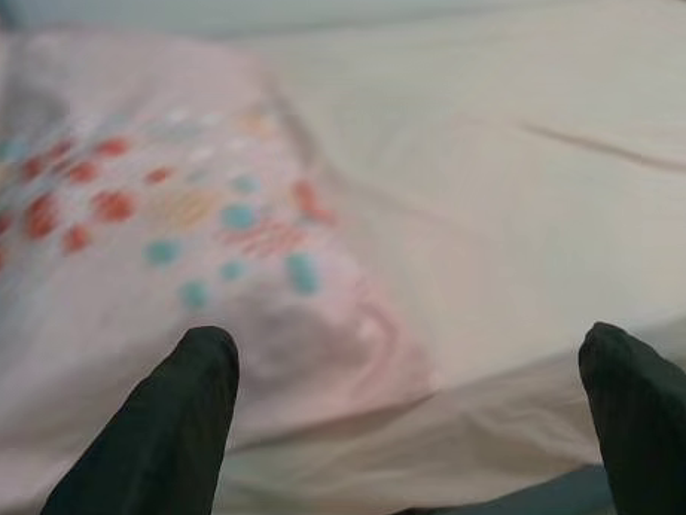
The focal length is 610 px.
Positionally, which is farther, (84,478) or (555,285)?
(555,285)

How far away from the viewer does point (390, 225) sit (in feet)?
2.270

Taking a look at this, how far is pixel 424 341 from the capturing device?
55.3 centimetres

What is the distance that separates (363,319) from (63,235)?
0.784 feet

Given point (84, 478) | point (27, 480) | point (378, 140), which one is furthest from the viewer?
point (378, 140)

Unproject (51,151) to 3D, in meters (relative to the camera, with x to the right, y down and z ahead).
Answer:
(-0.261, -0.095, 0.553)

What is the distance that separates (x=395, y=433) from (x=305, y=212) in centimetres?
20.1

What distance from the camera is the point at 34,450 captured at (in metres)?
0.417

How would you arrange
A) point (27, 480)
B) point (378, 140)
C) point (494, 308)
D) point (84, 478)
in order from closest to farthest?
point (84, 478) < point (27, 480) < point (494, 308) < point (378, 140)

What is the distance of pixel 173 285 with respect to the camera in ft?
1.465

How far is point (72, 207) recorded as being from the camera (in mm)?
483

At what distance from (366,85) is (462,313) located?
46.9 cm

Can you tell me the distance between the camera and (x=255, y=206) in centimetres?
50.4

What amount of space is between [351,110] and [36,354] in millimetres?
584

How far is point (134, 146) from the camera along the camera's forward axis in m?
0.543

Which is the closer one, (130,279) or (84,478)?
(84,478)

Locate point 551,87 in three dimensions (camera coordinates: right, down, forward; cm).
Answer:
(31.6, -25.8, 91.7)

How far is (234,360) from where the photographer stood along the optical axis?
104mm

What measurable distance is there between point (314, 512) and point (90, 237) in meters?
0.283

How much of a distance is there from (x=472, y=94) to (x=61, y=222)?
2.069 ft

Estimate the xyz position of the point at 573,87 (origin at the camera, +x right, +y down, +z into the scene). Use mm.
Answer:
(350, -258, 916)

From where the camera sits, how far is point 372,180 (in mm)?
759

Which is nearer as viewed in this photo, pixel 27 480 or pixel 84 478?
pixel 84 478
